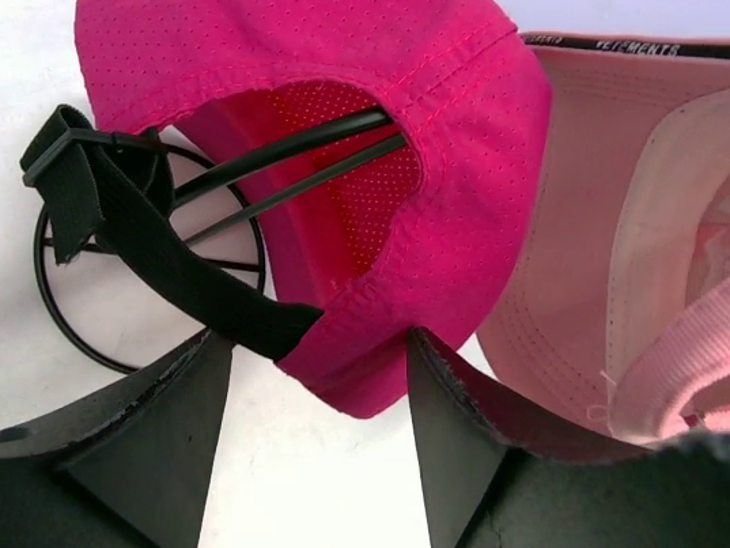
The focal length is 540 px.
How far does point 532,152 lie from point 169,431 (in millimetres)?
105

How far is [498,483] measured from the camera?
0.064 m

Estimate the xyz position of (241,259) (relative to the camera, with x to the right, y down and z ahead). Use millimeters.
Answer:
(-84, -10, 358)

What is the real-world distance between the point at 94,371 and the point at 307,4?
23.8 centimetres

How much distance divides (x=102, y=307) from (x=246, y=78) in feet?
0.708

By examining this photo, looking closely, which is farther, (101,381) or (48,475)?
(101,381)

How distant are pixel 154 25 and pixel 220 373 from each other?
0.305ft

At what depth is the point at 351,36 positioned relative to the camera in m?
0.127

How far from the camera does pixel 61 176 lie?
0.110 metres

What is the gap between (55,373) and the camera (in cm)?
27.2

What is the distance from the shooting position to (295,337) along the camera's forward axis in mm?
134

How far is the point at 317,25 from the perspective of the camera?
0.424 feet

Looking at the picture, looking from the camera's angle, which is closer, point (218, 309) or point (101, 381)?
point (218, 309)

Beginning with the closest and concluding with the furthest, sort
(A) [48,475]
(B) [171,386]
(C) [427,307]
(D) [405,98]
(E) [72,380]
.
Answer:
(A) [48,475] < (B) [171,386] < (D) [405,98] < (C) [427,307] < (E) [72,380]

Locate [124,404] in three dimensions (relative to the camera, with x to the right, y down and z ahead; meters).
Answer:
(-0.040, 0.022, 0.086)

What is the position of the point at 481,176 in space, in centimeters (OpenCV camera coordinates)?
(2.8, -2.3, 12.8)

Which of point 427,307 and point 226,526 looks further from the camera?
point 226,526

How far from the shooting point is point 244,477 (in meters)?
0.342

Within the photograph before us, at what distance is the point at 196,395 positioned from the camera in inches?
4.34

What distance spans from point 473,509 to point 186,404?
57 millimetres

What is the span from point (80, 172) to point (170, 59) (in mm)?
42

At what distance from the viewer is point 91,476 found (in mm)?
64

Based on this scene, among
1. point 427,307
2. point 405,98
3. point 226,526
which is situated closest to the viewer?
point 405,98
